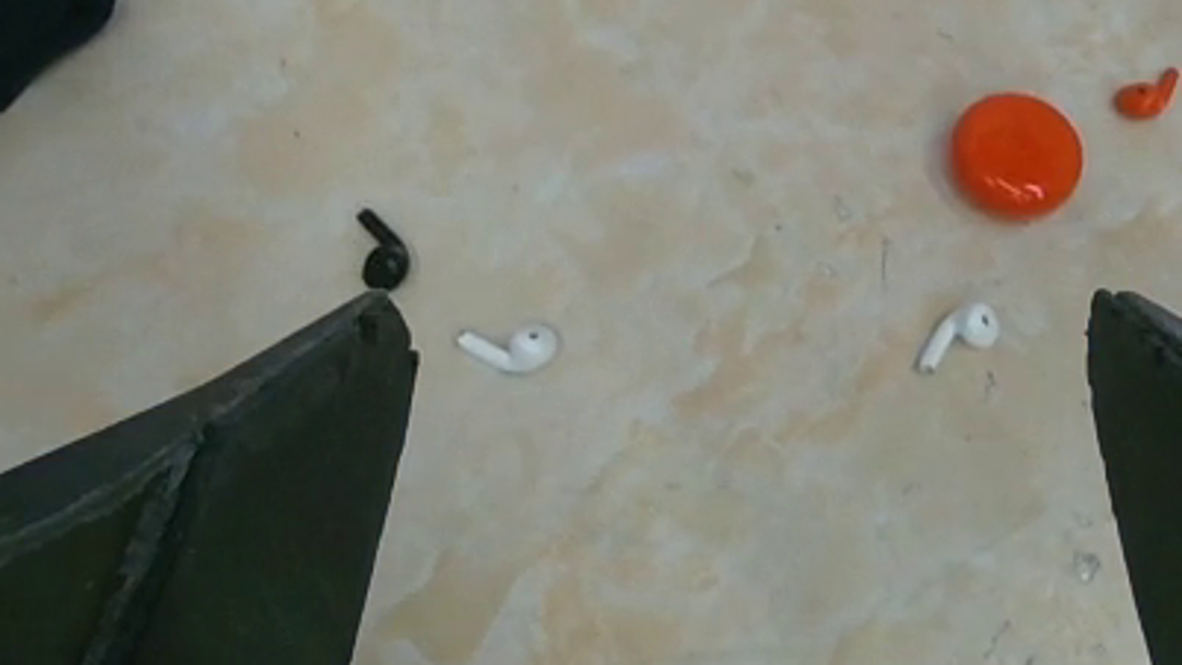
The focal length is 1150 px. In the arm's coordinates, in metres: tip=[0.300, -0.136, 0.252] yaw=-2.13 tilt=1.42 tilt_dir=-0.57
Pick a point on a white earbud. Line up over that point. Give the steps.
White earbud: at (974, 322)
Spot straight below the gripper: (713, 638)
Error right in the picture ≈ 0.088 m
Error up in the picture ≈ 0.102 m
Picture right, in the arm's axes = (cos(yaw), sin(yaw)) = (cos(-2.13), sin(-2.13)) = (-0.531, -0.848)
Picture up, in the arm's axes = (-sin(yaw), cos(yaw)) = (0.848, -0.531)
Move = error right × picture right + error up × picture up = 0.088 × (-0.531, -0.848) + 0.102 × (0.848, -0.531) = (0.040, -0.129) m
New position = tip + move = (0.300, -0.136) + (0.040, -0.129) = (0.340, -0.265) m
Distance to move = √(0.040² + (-0.129)²) = 0.135 m
Lined up before the move (within 0.02 m)? 0.135 ≥ 0.02, so no
